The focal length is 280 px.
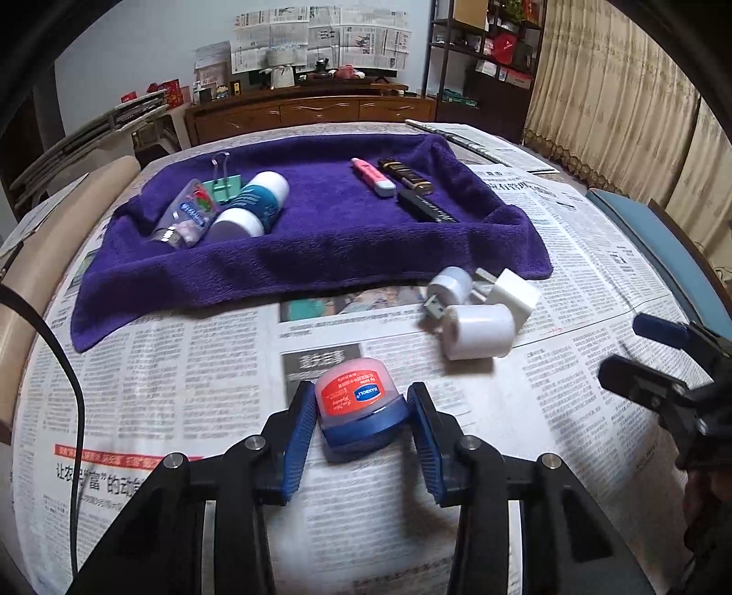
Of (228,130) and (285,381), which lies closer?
(285,381)

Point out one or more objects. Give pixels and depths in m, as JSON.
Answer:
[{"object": "white roll", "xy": [478, 332], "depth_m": 0.124}, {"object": "white charger cube", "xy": [513, 293], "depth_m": 0.142}, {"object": "pink marker", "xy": [373, 177], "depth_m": 0.240}, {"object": "black lighter", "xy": [426, 208], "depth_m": 0.210}, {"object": "balm stick", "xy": [254, 206], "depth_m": 0.169}, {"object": "purple towel", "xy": [320, 247], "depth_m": 0.148}]

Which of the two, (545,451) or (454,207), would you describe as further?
(454,207)

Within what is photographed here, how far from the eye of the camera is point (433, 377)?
13.7 cm

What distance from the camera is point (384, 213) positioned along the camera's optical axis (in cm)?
21.9

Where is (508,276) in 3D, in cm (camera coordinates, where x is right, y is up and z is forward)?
(8.7, 2.5, 15.0)

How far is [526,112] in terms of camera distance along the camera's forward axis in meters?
1.780

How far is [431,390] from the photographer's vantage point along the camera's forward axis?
0.133m

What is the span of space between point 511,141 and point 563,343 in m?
2.880

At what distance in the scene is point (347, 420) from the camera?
0.102 metres

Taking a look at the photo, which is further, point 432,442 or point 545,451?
point 545,451

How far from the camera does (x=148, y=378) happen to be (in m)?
0.125

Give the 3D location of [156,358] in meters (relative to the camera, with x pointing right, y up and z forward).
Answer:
(-0.121, -0.023, 0.134)

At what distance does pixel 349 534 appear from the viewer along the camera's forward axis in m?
0.090

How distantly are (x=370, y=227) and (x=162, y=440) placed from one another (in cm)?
16.0

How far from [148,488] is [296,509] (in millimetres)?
65

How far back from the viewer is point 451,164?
24.4 cm

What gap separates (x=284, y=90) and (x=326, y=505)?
208.0cm
